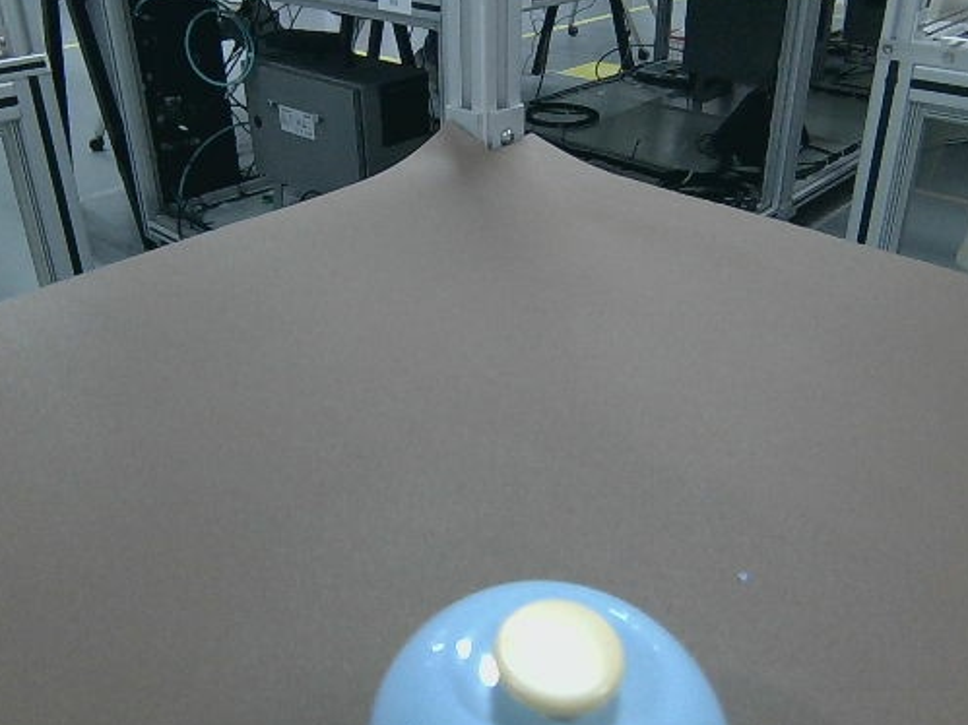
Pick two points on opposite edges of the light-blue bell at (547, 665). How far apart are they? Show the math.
Real span ≈ 5.3 cm
Opposite edges: (392, 665), (697, 665)
Span in the image = 697 - 392 = 305 px
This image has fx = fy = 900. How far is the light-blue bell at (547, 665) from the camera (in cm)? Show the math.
Depth = focal length × real span / span in the image = 900 × 5.3 / 305 = 15.6 cm
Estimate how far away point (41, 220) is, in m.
0.981
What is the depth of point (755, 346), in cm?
33.3
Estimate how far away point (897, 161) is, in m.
0.968
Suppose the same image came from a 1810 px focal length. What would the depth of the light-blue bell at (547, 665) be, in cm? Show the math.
Depth = focal length × real span / span in the image = 1810 × 5.3 / 305 = 31.5 cm
